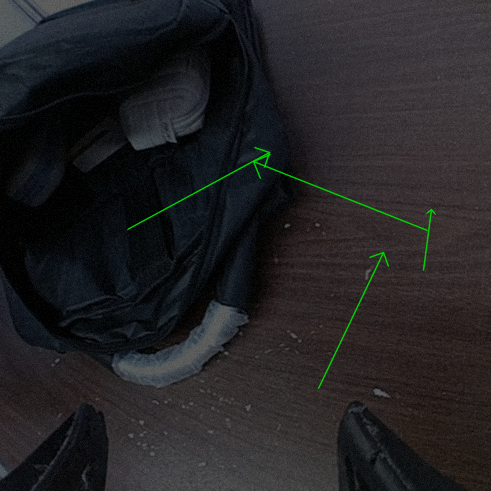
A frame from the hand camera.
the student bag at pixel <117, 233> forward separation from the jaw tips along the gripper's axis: 23.2 cm
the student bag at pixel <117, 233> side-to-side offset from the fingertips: 8.6 cm left
